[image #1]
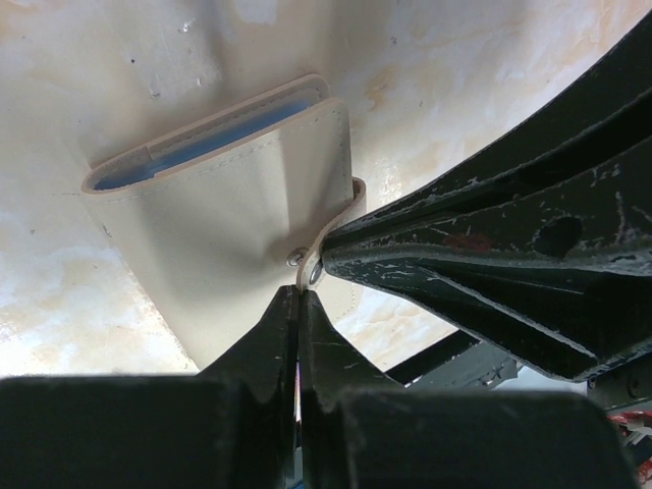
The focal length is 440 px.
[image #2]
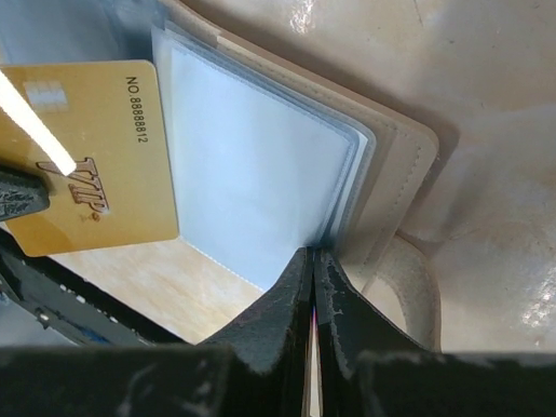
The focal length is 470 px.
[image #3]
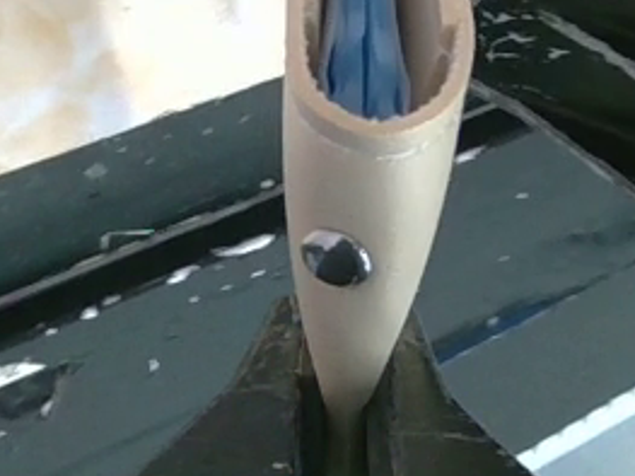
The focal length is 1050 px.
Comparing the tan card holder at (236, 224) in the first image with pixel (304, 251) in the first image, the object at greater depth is pixel (304, 251) in the first image.
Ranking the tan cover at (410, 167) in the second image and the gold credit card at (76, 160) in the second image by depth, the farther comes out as the gold credit card.
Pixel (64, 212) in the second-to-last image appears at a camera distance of 16.3 centimeters.
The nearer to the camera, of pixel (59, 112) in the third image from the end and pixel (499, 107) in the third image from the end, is pixel (59, 112) in the third image from the end.
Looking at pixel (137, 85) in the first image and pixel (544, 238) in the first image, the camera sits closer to pixel (544, 238) in the first image.
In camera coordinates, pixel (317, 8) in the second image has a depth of 9.9 centimeters.
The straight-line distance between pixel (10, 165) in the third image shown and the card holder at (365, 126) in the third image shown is 15.5 centimeters.
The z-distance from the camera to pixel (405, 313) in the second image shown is 14.7 centimeters.
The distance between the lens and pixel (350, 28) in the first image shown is 13.3 centimeters.
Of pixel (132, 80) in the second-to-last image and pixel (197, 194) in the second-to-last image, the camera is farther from pixel (197, 194) in the second-to-last image.
